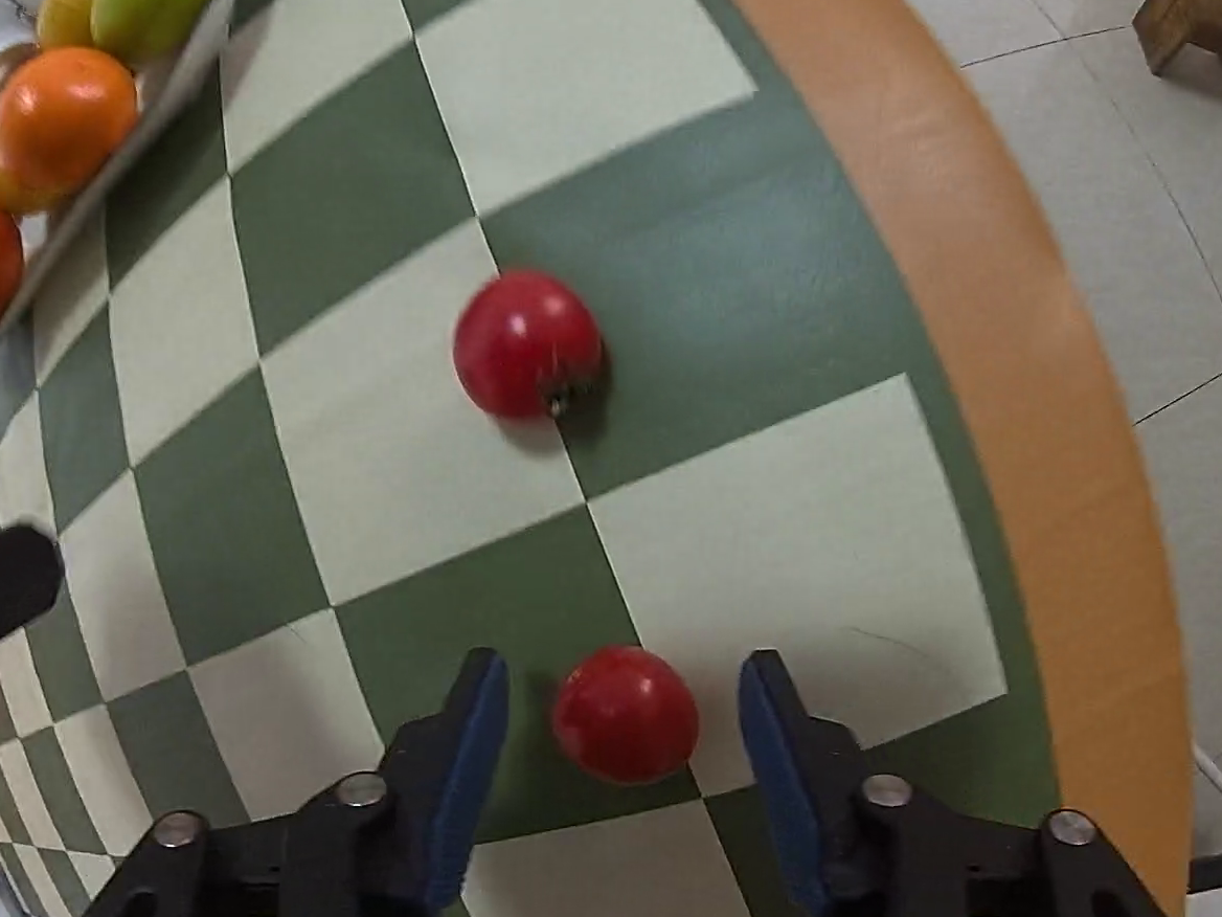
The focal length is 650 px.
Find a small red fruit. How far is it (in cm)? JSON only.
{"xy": [529, 344], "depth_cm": 12.4}
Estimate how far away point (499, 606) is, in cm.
15.2
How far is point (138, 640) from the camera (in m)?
0.193
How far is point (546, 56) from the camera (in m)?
0.142
